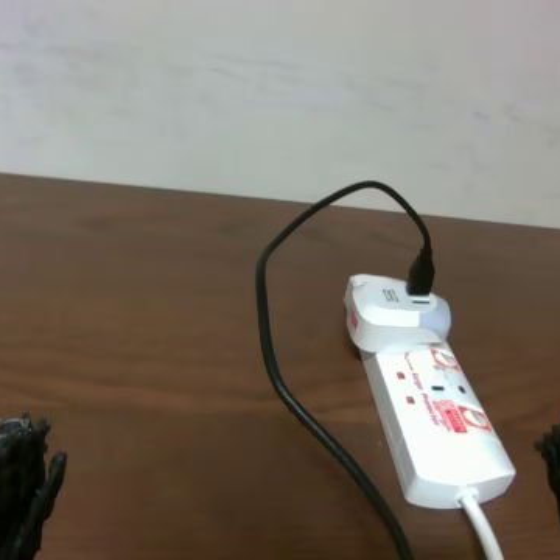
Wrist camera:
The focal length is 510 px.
Operator: How much length does the white adapter located at (456, 472) have? Measure in meters. Leave out the unit.
Robot: 0.162
Operator: Tell me how far into the scene the white adapter located at (456, 472) sits, measured from the camera. Measure in meters. Leave out the unit.
Robot: 0.267
